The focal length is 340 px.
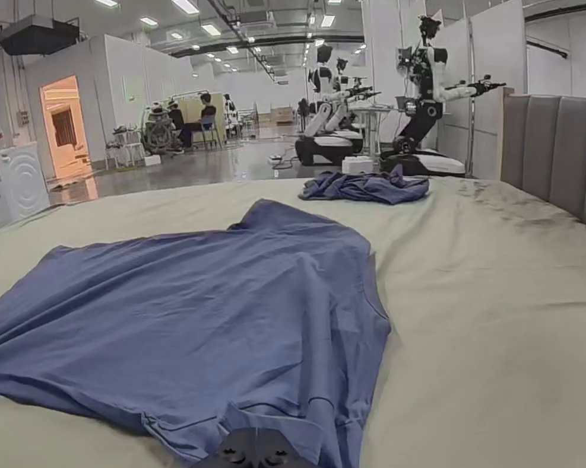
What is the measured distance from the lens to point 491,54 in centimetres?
261.5

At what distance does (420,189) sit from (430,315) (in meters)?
0.602

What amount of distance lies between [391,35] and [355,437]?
680.1 centimetres

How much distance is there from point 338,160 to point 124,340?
163.07 inches

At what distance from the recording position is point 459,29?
10.208 feet

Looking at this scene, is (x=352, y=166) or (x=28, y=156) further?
(x=352, y=166)

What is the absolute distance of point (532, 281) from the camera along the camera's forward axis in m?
0.464

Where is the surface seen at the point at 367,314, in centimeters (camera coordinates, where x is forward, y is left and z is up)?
(38.2, -8.9, -9.2)

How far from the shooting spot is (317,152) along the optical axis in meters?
4.256

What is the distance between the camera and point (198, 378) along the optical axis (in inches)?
11.86

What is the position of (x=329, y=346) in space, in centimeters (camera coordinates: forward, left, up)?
(33.1, -3.9, -11.4)

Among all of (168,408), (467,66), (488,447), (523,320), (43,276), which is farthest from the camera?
(467,66)

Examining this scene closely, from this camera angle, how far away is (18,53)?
501.8 centimetres

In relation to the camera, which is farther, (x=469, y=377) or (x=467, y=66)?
(x=467, y=66)

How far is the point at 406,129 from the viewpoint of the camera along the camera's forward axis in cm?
274.9

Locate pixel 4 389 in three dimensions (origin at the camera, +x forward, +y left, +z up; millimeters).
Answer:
(253, 322, -160)

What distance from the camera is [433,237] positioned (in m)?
0.635

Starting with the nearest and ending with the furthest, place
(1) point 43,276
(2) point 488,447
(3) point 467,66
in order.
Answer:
(2) point 488,447 < (1) point 43,276 < (3) point 467,66

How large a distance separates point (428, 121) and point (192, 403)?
2.885 m

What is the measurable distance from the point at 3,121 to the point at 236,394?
8668 millimetres

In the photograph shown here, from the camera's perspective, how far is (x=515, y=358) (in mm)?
308

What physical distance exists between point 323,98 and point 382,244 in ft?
12.799

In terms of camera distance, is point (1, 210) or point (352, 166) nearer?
point (1, 210)
